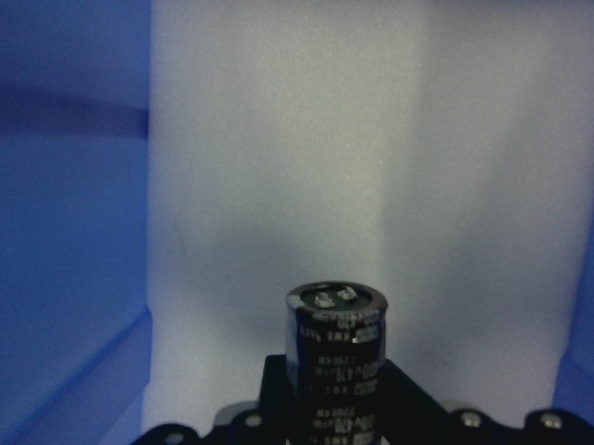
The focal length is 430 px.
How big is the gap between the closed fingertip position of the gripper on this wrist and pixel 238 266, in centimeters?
7.5

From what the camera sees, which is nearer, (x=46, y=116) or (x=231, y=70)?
(x=46, y=116)

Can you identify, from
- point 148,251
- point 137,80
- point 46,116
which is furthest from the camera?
point 148,251

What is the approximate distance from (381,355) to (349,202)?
9.0 centimetres

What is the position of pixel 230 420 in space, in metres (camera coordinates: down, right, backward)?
(0.052, -0.019, -0.111)

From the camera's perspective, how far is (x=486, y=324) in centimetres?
20.6

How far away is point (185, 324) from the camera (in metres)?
0.215

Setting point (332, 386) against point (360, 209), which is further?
point (360, 209)

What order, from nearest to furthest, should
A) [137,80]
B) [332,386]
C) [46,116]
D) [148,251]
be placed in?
[332,386] < [46,116] < [137,80] < [148,251]

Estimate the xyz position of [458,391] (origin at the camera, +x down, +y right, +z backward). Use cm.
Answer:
(8.5, 7.8, -21.2)

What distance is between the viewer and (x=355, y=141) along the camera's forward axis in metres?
0.195

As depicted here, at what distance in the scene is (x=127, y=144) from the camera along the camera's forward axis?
0.186 m

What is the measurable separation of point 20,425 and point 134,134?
0.386 feet

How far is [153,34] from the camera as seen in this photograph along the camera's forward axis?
193 mm

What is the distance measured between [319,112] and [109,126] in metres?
0.089

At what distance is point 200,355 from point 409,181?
0.441ft

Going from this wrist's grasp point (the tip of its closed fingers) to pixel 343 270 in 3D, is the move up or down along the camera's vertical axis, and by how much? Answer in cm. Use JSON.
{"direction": "up", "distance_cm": 3.6}

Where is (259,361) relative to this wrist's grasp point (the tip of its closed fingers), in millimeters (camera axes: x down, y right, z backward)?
(11, -33, -56)

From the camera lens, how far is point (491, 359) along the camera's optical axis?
0.685 feet

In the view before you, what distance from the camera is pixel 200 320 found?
214mm

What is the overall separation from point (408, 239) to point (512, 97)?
7.7 centimetres

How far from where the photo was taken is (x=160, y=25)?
0.192m

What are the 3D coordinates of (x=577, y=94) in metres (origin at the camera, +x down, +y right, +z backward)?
(-0.055, 0.120, -0.186)

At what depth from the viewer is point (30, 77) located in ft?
0.432

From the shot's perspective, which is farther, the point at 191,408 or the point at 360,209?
the point at 191,408

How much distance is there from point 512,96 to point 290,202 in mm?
109

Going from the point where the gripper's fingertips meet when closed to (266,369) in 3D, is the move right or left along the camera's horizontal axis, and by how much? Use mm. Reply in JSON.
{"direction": "left", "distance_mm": 22}
